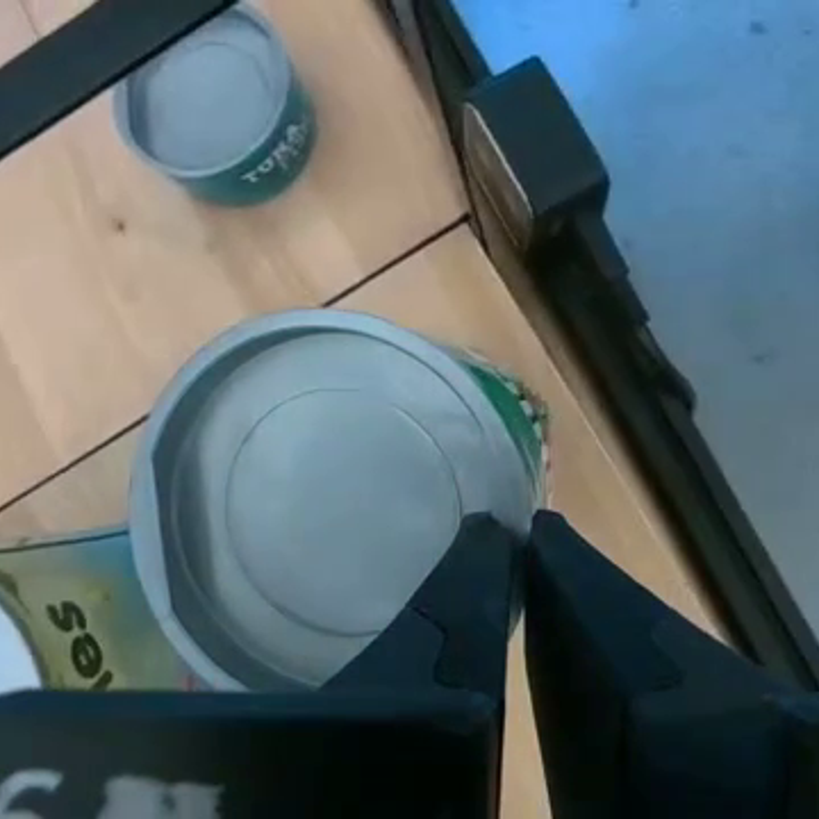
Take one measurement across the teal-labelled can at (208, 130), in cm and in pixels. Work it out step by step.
Real size ≈ 5.9 cm
Edges: (156, 165), (294, 73)
Apparent size = sqrt((294 - 156)^2 + (165 - 73)^2) = 166 px
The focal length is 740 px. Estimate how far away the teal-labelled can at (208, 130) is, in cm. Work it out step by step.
Depth = focal length * real size / apparent size = 740 * 5.9 / 166 = 26.3 cm
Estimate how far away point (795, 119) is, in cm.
109.1
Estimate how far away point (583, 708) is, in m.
0.07
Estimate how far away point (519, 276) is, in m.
0.26
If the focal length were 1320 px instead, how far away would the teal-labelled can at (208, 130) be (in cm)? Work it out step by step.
Depth = focal length * real size / apparent size = 1320 * 5.9 / 166 = 46.9 cm
